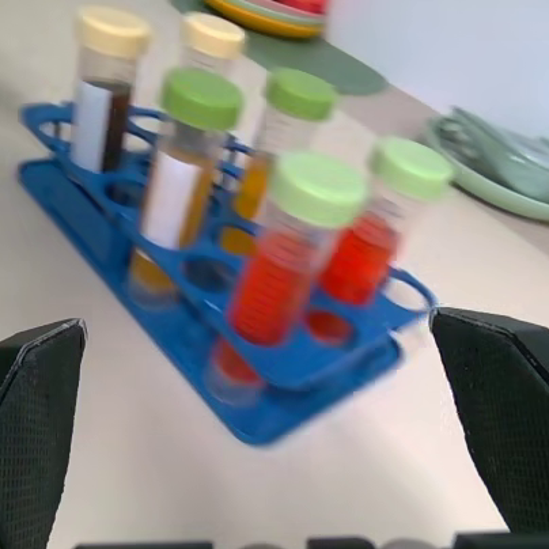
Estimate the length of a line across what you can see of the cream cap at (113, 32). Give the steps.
Physical span ≈ 3.4 cm
Endpoints: (75, 23), (148, 41)
Span in the image = √((148 − 75)² + (41 − 23)²) = 75 px
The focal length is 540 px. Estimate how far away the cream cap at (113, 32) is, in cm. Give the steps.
Depth = focal length × physical span / span in the image = 540 × 3.4 / 75 = 24.5 cm
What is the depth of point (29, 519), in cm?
7.3
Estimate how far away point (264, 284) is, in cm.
20.8
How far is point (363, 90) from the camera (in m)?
0.686
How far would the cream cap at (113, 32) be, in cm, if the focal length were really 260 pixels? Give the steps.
Depth = focal length × physical span / span in the image = 260 × 3.4 / 75 = 11.8 cm
